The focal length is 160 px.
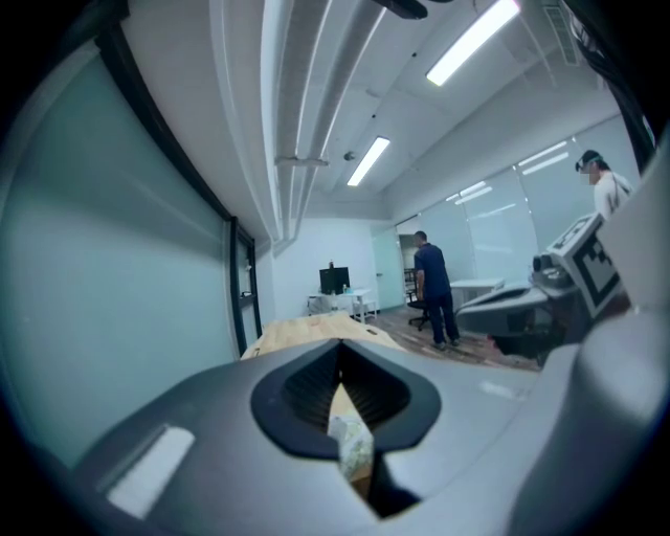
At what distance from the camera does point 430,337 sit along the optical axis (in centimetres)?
210.4

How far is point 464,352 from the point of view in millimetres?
1470

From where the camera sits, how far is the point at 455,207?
2.536 meters

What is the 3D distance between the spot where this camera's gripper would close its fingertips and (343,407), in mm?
409

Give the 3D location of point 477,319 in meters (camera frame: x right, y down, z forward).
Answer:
(0.146, 0.061, 0.128)

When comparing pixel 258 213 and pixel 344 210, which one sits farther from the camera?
pixel 344 210

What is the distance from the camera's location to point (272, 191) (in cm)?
144.5

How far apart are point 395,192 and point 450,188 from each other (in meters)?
1.686

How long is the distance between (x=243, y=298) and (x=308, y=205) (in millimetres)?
2670

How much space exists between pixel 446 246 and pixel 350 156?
251.8 cm

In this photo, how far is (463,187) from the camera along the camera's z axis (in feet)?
7.375

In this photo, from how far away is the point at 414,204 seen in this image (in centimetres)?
347.1

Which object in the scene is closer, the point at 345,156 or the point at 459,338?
the point at 459,338

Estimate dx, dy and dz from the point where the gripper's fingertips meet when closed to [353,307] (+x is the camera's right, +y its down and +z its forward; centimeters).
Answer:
(33.4, 98.8, 338.6)

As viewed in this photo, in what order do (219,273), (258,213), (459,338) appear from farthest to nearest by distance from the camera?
(459,338) → (258,213) → (219,273)

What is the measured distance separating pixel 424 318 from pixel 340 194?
3456 millimetres

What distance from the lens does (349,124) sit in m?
1.940

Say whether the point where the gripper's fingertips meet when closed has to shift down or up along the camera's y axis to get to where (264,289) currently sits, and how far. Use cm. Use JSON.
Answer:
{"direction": "down", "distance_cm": 36.5}

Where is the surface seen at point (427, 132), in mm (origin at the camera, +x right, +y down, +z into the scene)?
(1602, -2322, 2132)

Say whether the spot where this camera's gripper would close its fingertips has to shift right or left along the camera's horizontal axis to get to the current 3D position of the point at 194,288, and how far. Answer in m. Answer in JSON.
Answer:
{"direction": "left", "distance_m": 0.889}

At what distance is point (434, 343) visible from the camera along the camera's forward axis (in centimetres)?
188.1

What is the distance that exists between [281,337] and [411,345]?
191.8 cm

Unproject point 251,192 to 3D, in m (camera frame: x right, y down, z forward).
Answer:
(-0.647, -0.521, 1.041)

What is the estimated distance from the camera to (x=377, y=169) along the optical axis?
323.4 centimetres

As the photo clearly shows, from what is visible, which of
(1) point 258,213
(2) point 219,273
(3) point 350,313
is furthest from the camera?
(3) point 350,313

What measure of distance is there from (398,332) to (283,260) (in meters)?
2.657

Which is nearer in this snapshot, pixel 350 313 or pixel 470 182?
pixel 470 182
